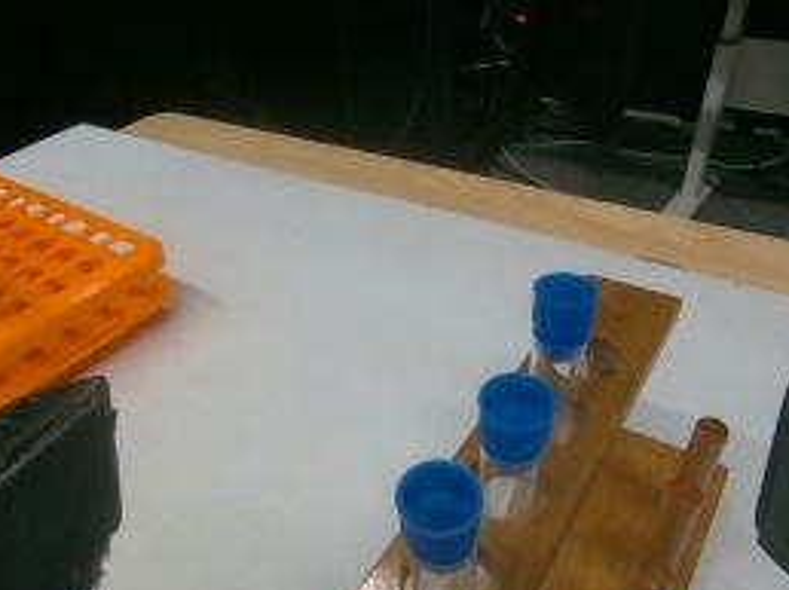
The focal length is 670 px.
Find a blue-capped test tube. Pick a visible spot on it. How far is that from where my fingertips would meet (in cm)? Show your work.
Where the fingertips would meet: pixel (421, 405), depth: about 11.2 cm
Blue-capped test tube: pixel (438, 493), depth: about 12.7 cm
Ahead = object depth - fingertip depth = 12.7 - 11.2 = 1.5 cm
Right of the fingertips: about 0.5 cm
Down from the fingertips: about 1.8 cm
Total distance = sqrt(ahead^2 + right^2 + down^2) = sqrt(1.5^2 + 0.5^2 + 1.8^2) = 2.4 cm
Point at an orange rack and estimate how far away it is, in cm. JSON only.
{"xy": [62, 282], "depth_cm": 34.3}
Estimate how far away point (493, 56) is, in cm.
180.3
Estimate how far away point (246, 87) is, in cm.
163.8
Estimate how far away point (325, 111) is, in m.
1.624
